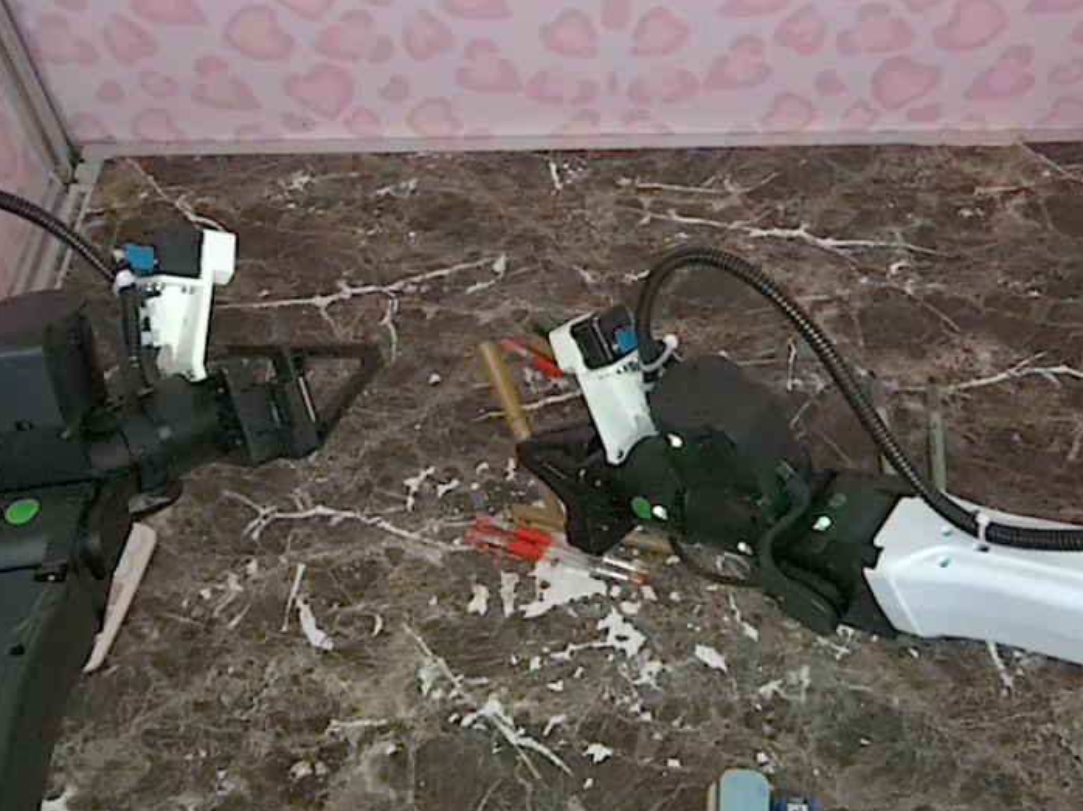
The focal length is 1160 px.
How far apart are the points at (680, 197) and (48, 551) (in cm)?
76.8
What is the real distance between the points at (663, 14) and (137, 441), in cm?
69.7
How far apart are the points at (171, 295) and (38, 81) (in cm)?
61.0
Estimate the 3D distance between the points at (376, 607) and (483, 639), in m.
0.089
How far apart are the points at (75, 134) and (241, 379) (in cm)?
71.5
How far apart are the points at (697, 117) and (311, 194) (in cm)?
41.7
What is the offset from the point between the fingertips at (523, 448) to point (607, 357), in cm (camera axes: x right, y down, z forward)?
5.4, -7.5, -10.5
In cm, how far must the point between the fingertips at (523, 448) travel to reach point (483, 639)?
18.4
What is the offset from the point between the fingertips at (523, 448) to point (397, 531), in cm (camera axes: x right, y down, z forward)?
-10.7, 9.3, 13.9
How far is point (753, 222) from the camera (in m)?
1.162
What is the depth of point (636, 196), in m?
1.194
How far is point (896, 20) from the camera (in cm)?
115.6
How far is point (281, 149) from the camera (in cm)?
124.5
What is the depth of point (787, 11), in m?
1.147
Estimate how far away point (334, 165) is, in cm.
122.5
